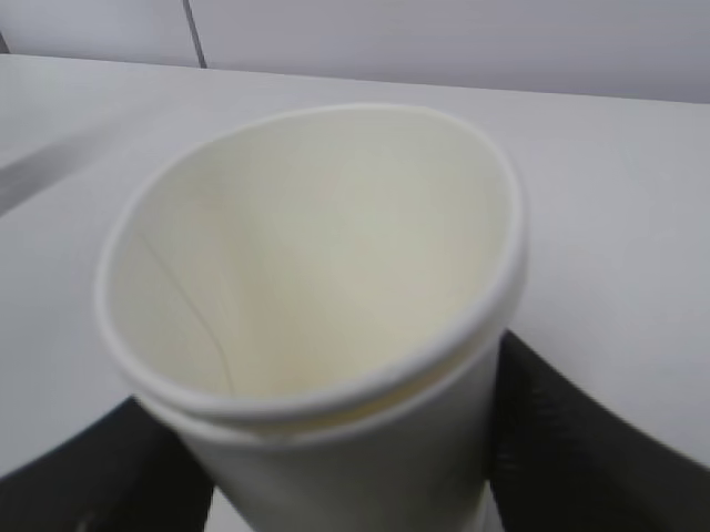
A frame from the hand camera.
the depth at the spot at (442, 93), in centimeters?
It's 35.1 centimeters away.

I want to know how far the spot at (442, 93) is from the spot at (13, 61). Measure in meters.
I get 0.530 meters.

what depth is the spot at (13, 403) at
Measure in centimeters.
18.5 centimeters.

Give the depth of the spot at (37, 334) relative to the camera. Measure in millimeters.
The depth is 214 millimeters.

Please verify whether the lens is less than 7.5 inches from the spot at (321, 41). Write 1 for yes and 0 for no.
0

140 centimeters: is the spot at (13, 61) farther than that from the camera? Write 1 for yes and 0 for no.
0

